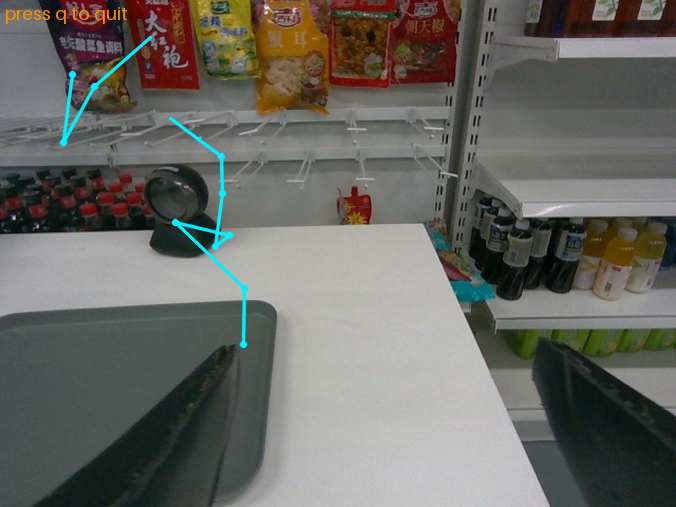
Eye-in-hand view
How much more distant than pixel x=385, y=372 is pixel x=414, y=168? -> Approximately 71 centimeters
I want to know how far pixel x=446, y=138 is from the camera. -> Approximately 112 centimeters
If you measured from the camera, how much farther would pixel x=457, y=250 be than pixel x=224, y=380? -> Approximately 118 centimeters
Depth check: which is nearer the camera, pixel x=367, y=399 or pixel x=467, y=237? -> Pixel x=367, y=399
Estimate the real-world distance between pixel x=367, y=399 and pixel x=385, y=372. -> Approximately 4 centimeters
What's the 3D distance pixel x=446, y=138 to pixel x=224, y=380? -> Approximately 113 centimeters
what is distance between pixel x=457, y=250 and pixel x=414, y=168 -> Approximately 29 centimeters
